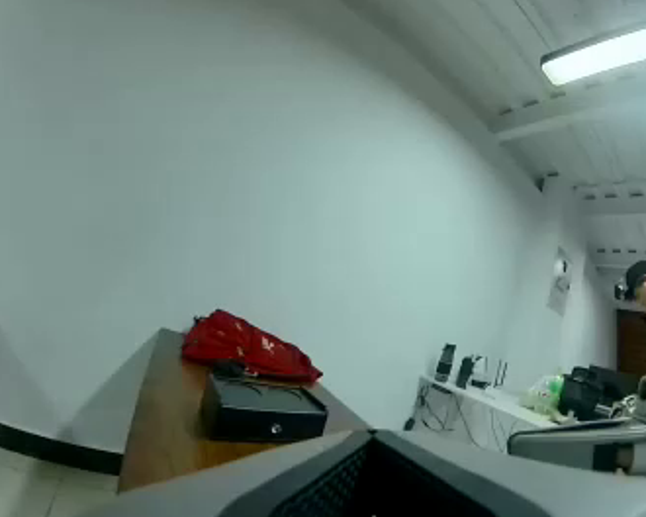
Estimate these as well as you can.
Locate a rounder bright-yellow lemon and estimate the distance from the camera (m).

Not found

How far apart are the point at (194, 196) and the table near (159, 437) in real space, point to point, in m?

1.01 m

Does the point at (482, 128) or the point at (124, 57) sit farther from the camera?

The point at (482, 128)

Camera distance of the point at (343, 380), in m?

1.51 m

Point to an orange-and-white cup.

No orange-and-white cup in view

